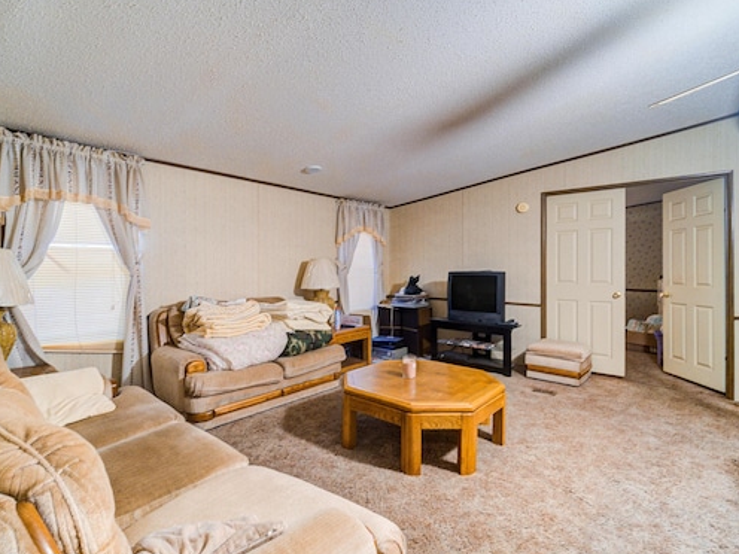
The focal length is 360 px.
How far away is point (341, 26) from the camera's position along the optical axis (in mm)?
1719

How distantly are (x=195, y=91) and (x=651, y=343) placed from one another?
6055 millimetres

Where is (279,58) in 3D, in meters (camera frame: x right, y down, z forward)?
(-0.48, -1.16, 1.92)

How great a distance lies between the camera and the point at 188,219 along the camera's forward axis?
342cm

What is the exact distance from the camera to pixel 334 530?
3.04ft

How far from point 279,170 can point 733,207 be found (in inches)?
162

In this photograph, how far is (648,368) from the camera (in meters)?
4.28

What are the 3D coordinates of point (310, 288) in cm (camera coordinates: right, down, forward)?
(-69, 13, 425)

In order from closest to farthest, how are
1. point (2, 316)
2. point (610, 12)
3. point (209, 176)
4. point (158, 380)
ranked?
point (610, 12)
point (2, 316)
point (158, 380)
point (209, 176)

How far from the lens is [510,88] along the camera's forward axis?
2.42 meters

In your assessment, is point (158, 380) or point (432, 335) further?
point (432, 335)

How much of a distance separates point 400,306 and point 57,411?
369 cm

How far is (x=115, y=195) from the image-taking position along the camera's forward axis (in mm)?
2921

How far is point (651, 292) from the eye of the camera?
570 cm

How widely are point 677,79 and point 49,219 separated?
14.8ft

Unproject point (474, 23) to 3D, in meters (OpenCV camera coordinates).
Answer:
(0.51, -1.24, 1.77)

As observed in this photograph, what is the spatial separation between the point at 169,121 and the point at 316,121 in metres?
1.02

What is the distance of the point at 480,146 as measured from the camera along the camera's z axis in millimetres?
3448

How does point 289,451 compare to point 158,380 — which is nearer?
point 289,451

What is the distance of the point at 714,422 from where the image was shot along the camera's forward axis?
9.13ft

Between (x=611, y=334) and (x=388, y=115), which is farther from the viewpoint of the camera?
(x=611, y=334)

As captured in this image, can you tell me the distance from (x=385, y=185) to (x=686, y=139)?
2946mm

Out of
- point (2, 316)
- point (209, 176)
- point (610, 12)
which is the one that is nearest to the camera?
point (610, 12)
